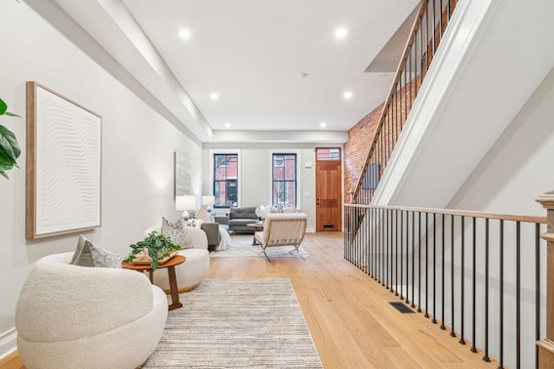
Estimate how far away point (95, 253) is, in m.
1.641
